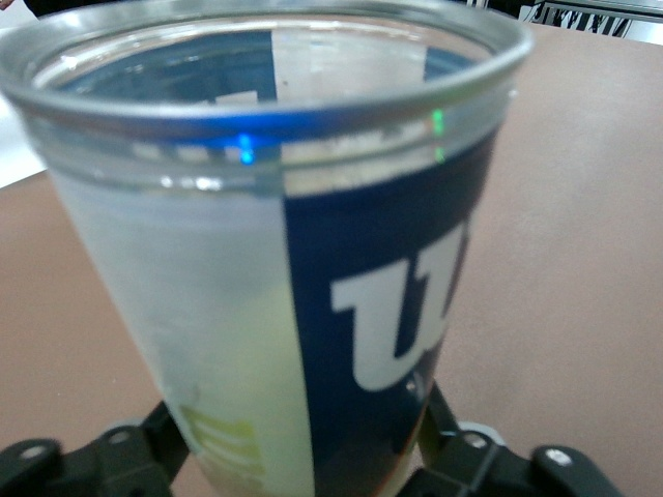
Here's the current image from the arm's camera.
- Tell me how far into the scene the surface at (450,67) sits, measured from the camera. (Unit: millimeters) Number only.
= 274
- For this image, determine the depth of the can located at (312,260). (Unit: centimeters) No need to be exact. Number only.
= 10
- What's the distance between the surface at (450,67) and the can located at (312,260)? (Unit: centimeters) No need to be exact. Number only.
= 23
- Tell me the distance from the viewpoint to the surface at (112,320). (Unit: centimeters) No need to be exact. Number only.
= 27
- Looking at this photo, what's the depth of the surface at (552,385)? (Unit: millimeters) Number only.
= 245
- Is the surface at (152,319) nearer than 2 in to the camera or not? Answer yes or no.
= No
